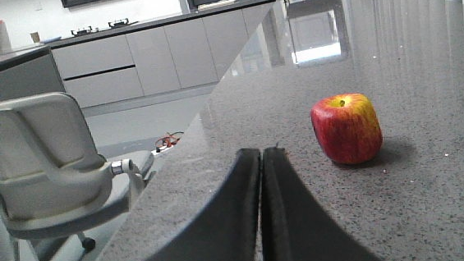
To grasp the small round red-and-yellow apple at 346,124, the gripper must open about 6 cm.
